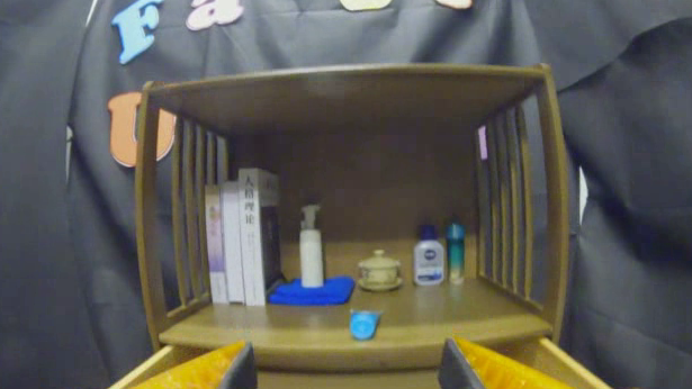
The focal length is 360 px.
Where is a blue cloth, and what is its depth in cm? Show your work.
Pixel: (291, 295)
Edge pixels: (269, 296), (353, 289)
Size in the image = √((353 − 269)² + (296 − 289)²) = 84 px
True size ≈ 15.2 cm
Depth = focal length × true size / size in the image = 360 × 15.2 / 84 = 65.1 cm
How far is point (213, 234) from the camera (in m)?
0.591
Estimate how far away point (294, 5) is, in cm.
112.2
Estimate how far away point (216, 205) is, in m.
0.589
